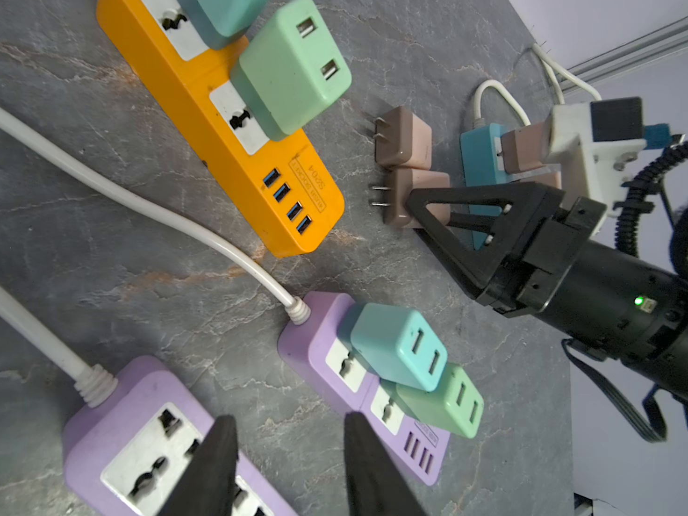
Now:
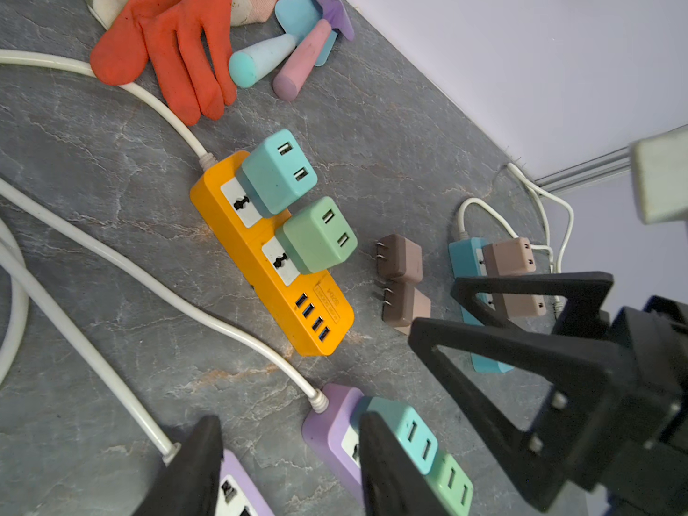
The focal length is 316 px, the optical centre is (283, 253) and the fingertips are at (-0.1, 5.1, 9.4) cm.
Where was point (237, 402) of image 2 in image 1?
[188, 313]
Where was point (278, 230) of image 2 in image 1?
[233, 68]
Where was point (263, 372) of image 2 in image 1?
[224, 276]
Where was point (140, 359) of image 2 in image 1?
[32, 254]
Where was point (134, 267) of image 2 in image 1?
[6, 116]
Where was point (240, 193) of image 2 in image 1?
[169, 4]
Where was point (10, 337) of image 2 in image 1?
out of view
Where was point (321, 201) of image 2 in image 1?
[296, 2]
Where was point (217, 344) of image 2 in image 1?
[155, 238]
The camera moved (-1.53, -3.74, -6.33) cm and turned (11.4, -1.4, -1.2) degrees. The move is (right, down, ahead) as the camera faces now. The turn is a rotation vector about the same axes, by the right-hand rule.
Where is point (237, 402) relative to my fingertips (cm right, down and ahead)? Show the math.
Match in image 1: (188, 313)
Lens distortion: small
Without the rotation = (188, 313) rotated by (-11.4, 1.4, 1.2) degrees = (189, 379)
Shift in x = 189 − 237 = -48 px
Pixels from centre = 189 − 283 = -94 px
Depth = (focal length × move right − pixels from centre × move ahead) ÷ shift = (316 × (-1.53) − (-94) × (-6.33)) ÷ (-48) = (-483.48 − 595.02) ÷ (-48) = -1078.5 ÷ (-48) = 22.5 cm
Right of the camera ≈ -3.3 cm
Down from the camera ≈ 9.9 cm
From the fingertips = (right, down, depth) − fingertips = (-3.3, 9.9, 22.5) − (-0.1, 5.1, 9.4) = (-3.2, 4.8, 13.1) cm
Between the fingers? no
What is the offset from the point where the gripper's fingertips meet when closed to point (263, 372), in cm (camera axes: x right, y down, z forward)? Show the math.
Match in image 1: (224, 276)
Lens distortion: small
Without the rotation = (224, 276) rotated by (-11.4, 1.4, 1.2) degrees = (229, 340)
Shift in x = 229 − 263 = -34 px
Pixels from centre = 229 − 283 = -54 px
Depth = (focal length × move right − pixels from centre × move ahead) ÷ shift = (316 × (-1.53) − (-54) × (-6.33)) ÷ (-34) = (-483.48 − 341.82) ÷ (-34) = -825.3 ÷ (-34) = 24.3 cm
Right of the camera ≈ -1.6 cm
Down from the camera ≈ 8.5 cm
From the fingertips = (right, down, depth) − fingertips = (-1.6, 8.5, 24.3) − (-0.1, 5.1, 9.4) = (-1.5, 3.4, 14.9) cm
Between the fingers? no
